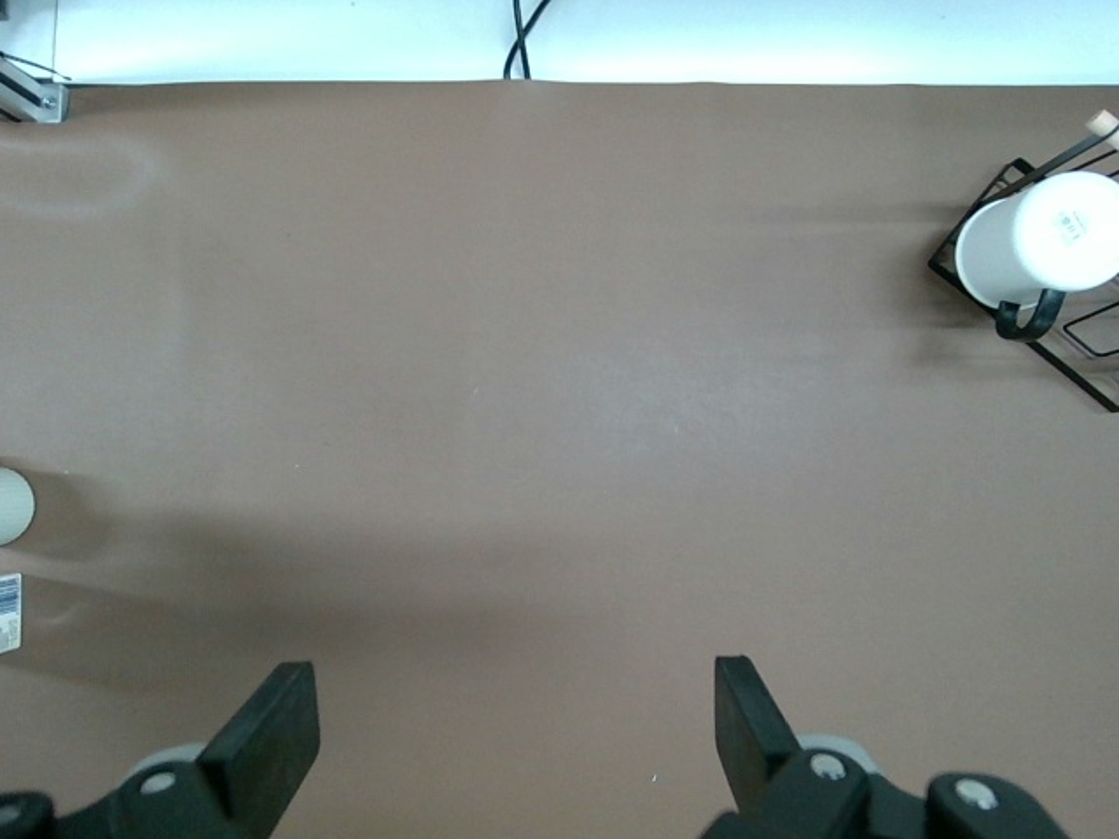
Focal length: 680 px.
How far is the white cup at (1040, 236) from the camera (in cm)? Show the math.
Real size ≈ 7.6 cm
Edge pixels: (1026, 189), (1056, 288)
Apparent size = sqrt((1056 - 1026)^2 + (288 - 189)^2) = 103 px
Distance = focal length * real size / apparent size = 680 * 7.6 / 103 = 50.2 cm
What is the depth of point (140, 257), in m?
0.655
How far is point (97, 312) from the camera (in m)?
0.654
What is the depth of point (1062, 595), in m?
0.617
